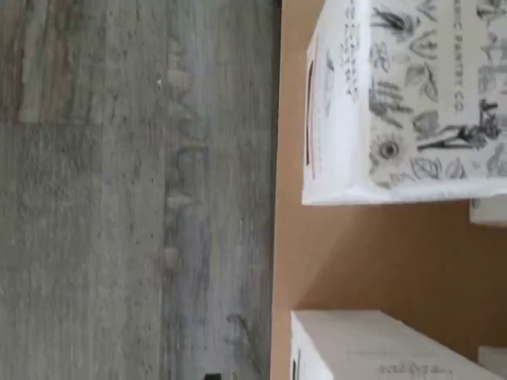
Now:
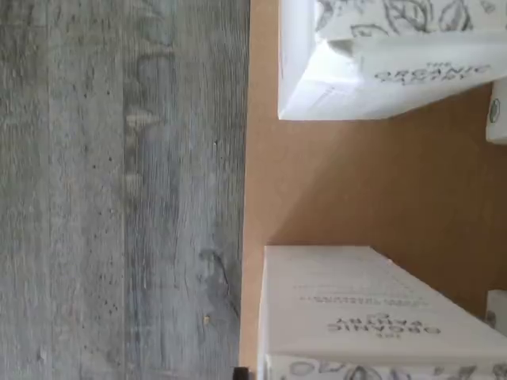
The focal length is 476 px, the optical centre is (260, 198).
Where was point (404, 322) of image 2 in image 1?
[426, 366]
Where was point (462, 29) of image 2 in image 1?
[460, 177]
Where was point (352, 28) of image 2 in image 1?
[390, 175]
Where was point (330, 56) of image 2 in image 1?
[375, 189]
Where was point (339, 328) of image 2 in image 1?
[383, 371]
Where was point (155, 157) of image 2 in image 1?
[190, 233]
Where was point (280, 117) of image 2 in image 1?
[304, 203]
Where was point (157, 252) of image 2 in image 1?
[189, 317]
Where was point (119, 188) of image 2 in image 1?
[158, 260]
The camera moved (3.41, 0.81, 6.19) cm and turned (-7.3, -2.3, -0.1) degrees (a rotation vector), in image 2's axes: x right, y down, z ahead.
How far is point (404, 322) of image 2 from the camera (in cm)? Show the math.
In image 1: (426, 366)
Lens distortion: small
Corrected for the turn = (426, 366) rotated by (7.3, 2.3, 0.1) degrees = (441, 303)
Parallax in x = 441 - 404 = 37 px
Pixels from centre = 441 - 260 = 181 px
Depth = (focal length · move right - pixels from centre · move ahead) / parallax = (476 · 3.41 - 181 · 6.19) / 37 = (1623.16 - 1120.39) / 37 = 502.77 / 37 = 13.6 cm
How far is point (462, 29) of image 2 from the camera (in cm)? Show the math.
In image 1: (460, 177)
Lens distortion: small
Corrected for the turn = (460, 177) rotated by (7.3, 2.3, 0.1) degrees = (486, 115)
Parallax in y = 115 - 29 = 86 px
Pixels from centre = 115 - 198 = -83 px
Depth = (focal length · move down - pixels from centre · move ahead) / parallax = (476 · 0.81 - (-83) · 6.19) / 86 = (385.56 - (-513.77)) / 86 = 899.33 / 86 = 10.5 cm
